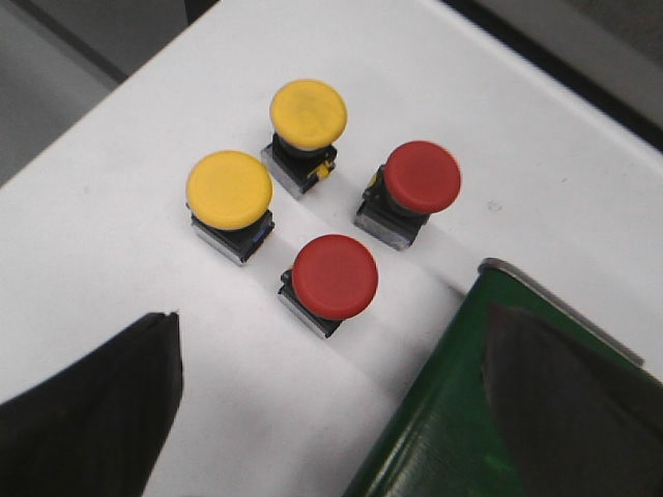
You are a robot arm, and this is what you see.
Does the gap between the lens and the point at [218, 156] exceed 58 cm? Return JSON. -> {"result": false}
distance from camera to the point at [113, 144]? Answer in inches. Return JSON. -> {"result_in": 12}
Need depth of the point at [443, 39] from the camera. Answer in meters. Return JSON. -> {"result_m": 0.37}
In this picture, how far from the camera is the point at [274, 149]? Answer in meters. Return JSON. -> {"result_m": 0.28}
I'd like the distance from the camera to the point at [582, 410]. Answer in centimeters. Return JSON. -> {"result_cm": 8}
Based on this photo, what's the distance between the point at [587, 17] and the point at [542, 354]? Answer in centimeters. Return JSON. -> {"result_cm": 30}
